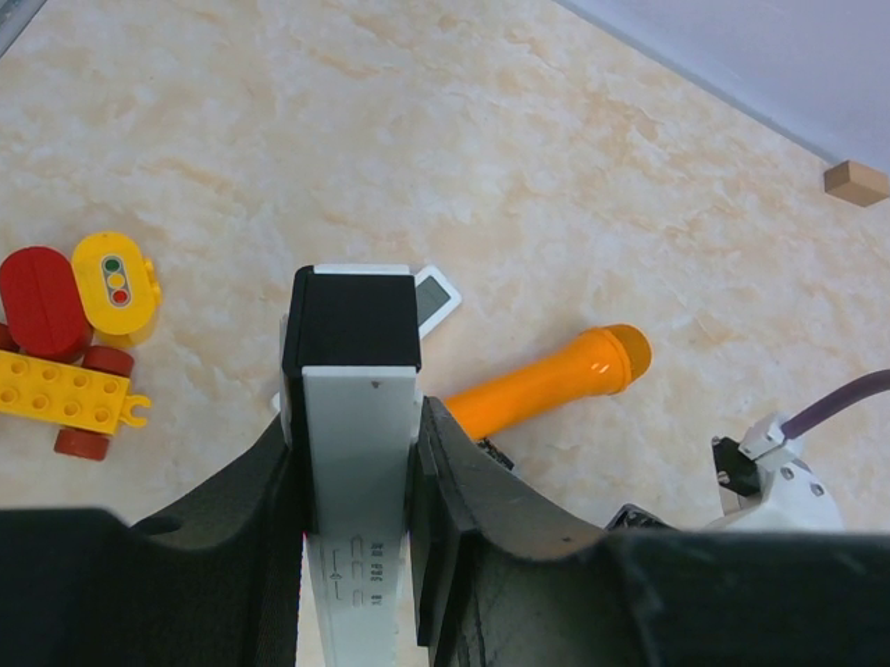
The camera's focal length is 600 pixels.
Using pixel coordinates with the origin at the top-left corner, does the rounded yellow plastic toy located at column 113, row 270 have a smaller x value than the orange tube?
yes
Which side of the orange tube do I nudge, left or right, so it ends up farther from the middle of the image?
left
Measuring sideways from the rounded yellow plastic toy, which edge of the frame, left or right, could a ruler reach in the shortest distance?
left
